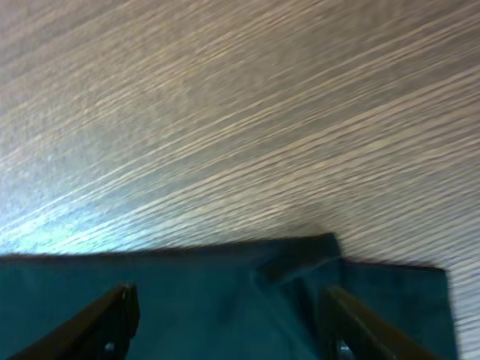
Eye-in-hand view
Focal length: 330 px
The forward distance from the fingertips along the gripper's axis to the fabric @ (228, 295) is 50 mm.
